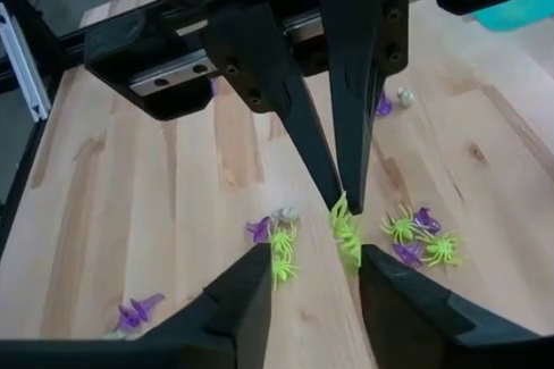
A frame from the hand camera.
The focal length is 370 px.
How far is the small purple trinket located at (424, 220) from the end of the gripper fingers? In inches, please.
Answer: 7.1 inches
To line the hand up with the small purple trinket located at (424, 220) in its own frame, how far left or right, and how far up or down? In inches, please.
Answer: 3.5 inches to the right and 2.0 inches down
